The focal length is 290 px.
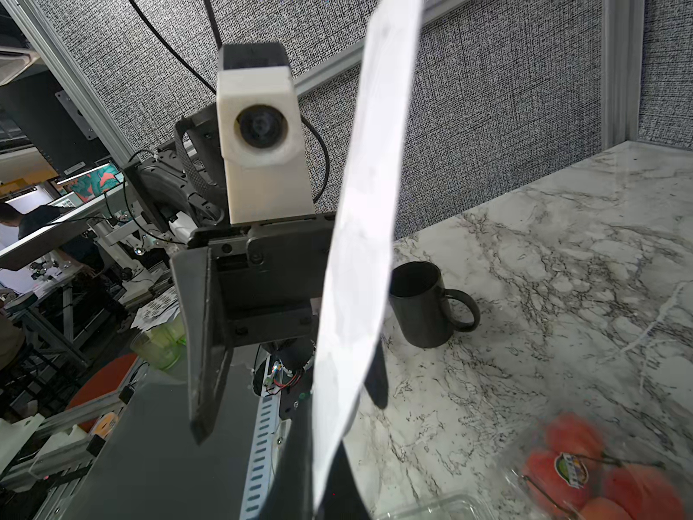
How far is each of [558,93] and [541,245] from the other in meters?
0.385

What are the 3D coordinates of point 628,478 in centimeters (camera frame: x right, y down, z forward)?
(22.6, 16.5, 26.8)

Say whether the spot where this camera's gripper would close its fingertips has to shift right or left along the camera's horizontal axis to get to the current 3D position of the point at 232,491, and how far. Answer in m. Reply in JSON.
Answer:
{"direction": "left", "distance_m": 0.155}

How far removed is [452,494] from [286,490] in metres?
0.345

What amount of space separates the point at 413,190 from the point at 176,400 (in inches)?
29.14

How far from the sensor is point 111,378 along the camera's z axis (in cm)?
107.1

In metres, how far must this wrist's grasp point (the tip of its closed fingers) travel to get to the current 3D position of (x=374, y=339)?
0.048

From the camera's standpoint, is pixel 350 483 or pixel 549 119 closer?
pixel 350 483

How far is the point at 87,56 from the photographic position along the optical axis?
0.554 meters

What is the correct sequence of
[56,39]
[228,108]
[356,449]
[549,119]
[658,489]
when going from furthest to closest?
1. [549,119]
2. [56,39]
3. [356,449]
4. [658,489]
5. [228,108]

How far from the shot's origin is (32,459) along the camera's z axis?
59.9 centimetres

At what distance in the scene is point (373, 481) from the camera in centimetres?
35.9

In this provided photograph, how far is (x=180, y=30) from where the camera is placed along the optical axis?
1.827 ft

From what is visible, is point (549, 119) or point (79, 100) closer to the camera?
point (79, 100)

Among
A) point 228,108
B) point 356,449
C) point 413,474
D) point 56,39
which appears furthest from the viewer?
point 56,39

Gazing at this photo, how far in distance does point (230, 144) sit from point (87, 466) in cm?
79.1

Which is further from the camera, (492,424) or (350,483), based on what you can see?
(492,424)

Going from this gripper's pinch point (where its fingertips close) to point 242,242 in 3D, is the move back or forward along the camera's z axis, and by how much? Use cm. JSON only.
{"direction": "forward", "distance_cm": 5.6}

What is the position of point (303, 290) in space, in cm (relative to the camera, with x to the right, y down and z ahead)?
(-2.6, 1.6, 16.6)

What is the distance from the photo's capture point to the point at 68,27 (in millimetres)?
528

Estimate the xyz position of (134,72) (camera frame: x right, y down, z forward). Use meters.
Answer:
(-0.466, -0.385, 0.579)

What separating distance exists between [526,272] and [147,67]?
0.843 metres

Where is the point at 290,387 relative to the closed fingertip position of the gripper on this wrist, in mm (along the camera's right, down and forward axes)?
(-91, 159, 411)

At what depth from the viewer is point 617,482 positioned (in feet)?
0.880

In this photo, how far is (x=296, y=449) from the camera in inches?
2.82

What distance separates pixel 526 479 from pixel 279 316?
0.931ft

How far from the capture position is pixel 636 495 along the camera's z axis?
25.6cm
